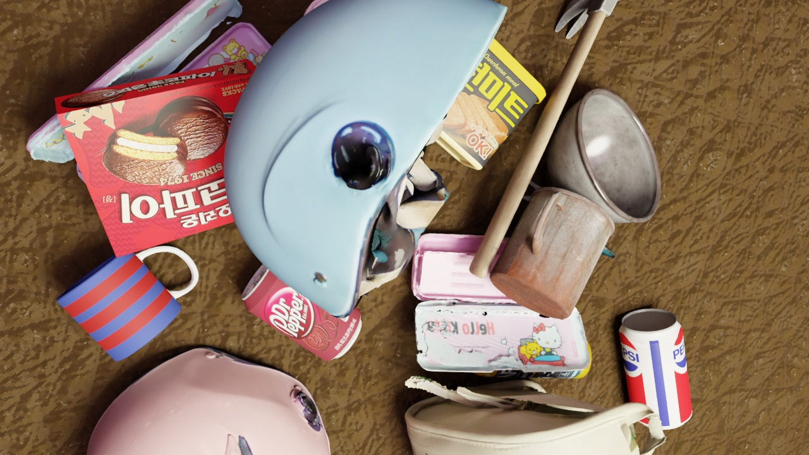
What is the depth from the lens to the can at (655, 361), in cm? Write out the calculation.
Edge pixels: (649, 308), (664, 429)
True span across the line of sight ~ 14.9 cm
Span in the image = sqrt((664 - 649)**2 + (429 - 308)**2) = 122 px
Focal length ~ 580 px
Distance from the camera = focal length * true span / span in the image = 580 * 14.9 / 122 = 70.8 cm
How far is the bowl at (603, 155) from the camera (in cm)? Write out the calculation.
Edge pixels: (613, 93), (613, 222)
True span across the line of sight ~ 13.7 cm
Span in the image = 222 - 93 = 129 px
Distance from the camera = focal length * true span / span in the image = 580 * 13.7 / 129 = 61.6 cm
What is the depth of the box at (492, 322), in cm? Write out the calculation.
Edge pixels: (415, 314), (580, 314)
True span across the line of sight ~ 18.3 cm
Span in the image = 580 - 415 = 165 px
Distance from the camera = focal length * true span / span in the image = 580 * 18.3 / 165 = 64.3 cm
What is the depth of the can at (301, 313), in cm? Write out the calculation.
Edge pixels: (245, 286), (355, 341)
True span across the line of sight ~ 12.4 cm
Span in the image = sqrt((355 - 245)**2 + (341 - 286)**2) = 123 px
Distance from the camera = focal length * true span / span in the image = 580 * 12.4 / 123 = 58.5 cm
